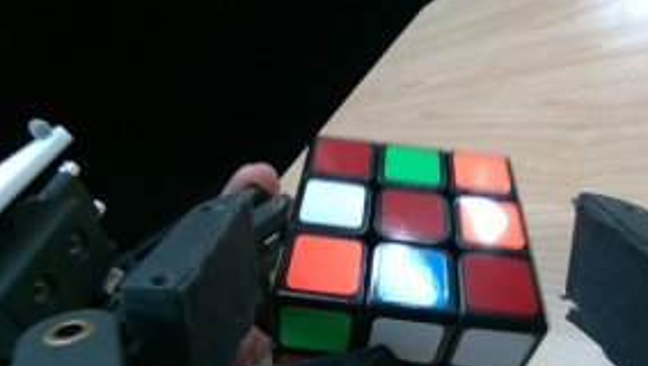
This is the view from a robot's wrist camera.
Q: depth from camera for the spot at (639, 346)
A: Approximately 7.2 cm.
Q: depth from camera for the spot at (417, 287)
A: Approximately 10.0 cm.
Q: depth from camera for the spot at (330, 298)
A: Approximately 9.7 cm.
Q: depth from camera for the spot at (8, 339)
A: Approximately 14.3 cm.
Q: depth from camera for the spot at (596, 51)
A: Approximately 34.4 cm.
